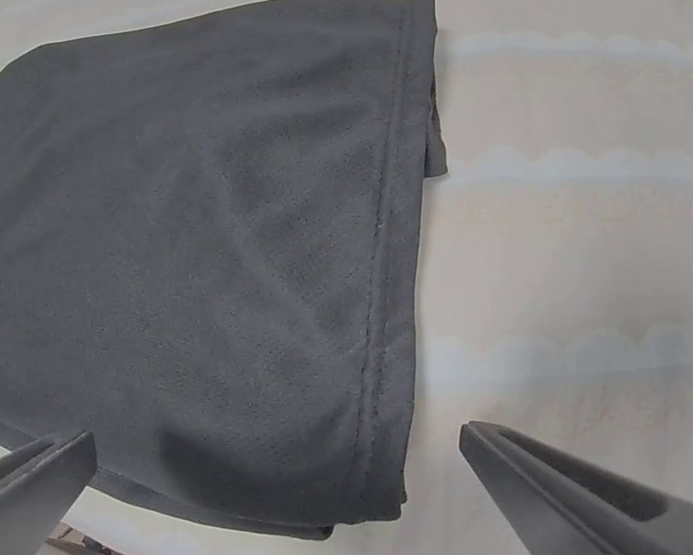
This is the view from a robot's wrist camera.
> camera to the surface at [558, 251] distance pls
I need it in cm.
Estimated at 14.5 centimeters.
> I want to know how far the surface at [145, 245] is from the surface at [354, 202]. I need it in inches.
Estimated: 3.1 inches.
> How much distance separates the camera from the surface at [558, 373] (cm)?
Maybe 13.1 centimeters.
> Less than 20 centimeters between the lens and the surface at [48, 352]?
yep
